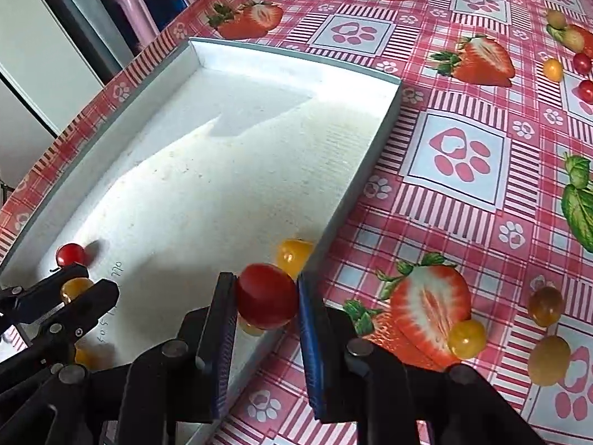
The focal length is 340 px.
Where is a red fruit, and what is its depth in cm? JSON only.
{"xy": [267, 296], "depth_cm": 11.1}
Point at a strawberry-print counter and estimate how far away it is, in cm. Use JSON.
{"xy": [468, 151], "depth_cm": 20.7}
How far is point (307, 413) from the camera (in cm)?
15.3
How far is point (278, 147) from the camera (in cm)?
24.6
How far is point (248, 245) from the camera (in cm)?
21.1
